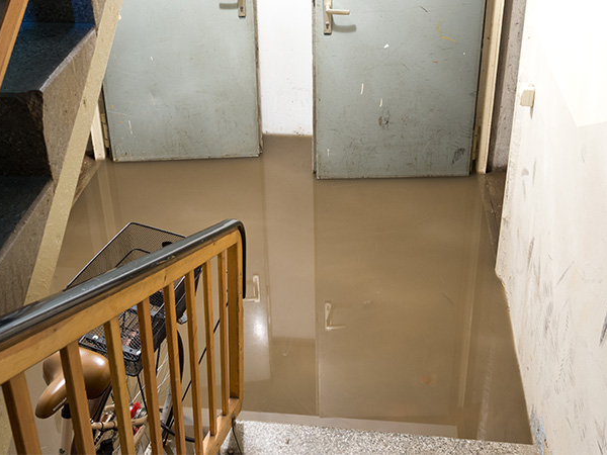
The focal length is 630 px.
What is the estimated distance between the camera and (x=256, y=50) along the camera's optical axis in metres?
4.27

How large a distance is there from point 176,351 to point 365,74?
307cm

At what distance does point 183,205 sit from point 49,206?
2.61m

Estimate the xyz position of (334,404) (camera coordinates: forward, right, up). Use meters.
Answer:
(2.48, 0.12, -0.69)

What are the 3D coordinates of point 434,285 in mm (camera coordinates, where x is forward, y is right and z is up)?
(3169, 656, -291)

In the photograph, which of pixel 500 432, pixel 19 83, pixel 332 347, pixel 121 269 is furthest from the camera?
pixel 332 347

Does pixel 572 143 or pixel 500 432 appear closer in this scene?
pixel 572 143

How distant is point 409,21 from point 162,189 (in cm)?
188

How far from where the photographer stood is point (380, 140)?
4225 mm

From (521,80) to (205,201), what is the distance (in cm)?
204

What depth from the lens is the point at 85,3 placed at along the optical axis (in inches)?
62.0

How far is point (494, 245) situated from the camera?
3490 millimetres

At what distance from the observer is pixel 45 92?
4.17 feet

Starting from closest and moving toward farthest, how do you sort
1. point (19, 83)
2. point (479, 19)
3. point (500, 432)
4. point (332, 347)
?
point (19, 83) < point (500, 432) < point (332, 347) < point (479, 19)

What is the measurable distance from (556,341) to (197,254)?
129 cm

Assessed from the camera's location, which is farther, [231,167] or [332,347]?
[231,167]

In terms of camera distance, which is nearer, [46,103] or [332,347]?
[46,103]

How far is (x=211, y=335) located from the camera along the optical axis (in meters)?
1.56

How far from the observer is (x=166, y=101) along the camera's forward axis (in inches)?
172

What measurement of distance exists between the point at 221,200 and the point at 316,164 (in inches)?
28.4

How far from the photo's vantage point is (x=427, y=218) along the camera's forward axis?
3.78 metres

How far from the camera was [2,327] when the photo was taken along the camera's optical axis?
0.80 meters

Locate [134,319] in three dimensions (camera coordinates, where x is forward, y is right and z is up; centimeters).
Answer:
(180, -48, -26)
